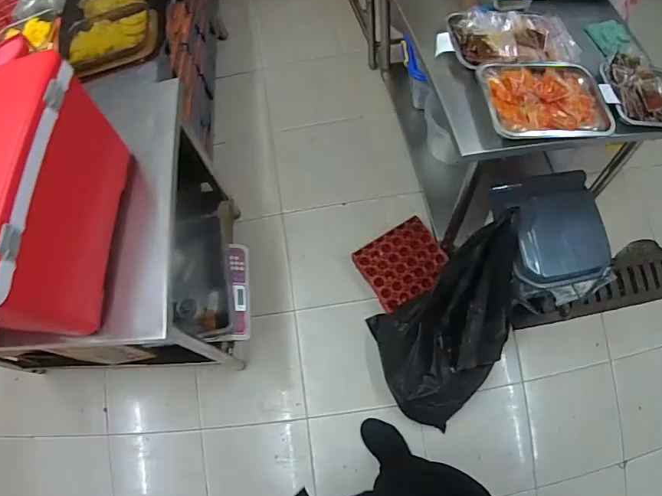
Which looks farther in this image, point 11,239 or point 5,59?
point 5,59

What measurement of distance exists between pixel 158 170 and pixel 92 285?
0.31 m

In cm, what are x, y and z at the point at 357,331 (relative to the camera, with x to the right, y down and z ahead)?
(9.5, 29.8, 167.9)

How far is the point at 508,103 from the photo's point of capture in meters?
0.94

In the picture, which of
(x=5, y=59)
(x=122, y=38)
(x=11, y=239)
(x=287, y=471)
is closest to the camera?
(x=11, y=239)

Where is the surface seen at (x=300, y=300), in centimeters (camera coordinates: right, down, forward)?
(-11.1, 19.1, 172.3)

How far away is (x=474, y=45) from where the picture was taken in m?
1.01

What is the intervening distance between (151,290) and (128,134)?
42.7cm

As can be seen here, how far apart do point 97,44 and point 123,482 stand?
1555mm

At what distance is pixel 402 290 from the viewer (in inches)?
63.25

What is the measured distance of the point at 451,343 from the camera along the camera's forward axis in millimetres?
1389

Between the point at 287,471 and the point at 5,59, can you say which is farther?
the point at 287,471

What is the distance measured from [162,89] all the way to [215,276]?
1.931 feet

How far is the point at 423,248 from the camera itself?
1.66 m

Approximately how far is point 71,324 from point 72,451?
1.07m

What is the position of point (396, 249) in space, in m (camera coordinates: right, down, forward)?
(0.231, 0.003, 1.657)

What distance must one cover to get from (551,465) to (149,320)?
142.3 centimetres

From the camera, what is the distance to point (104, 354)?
56.67 inches

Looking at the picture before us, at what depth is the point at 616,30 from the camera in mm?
1045

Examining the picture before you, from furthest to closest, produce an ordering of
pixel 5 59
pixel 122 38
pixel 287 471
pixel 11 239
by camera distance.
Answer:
pixel 287 471, pixel 122 38, pixel 5 59, pixel 11 239

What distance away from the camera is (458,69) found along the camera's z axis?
1047 millimetres

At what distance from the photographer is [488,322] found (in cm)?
132.6
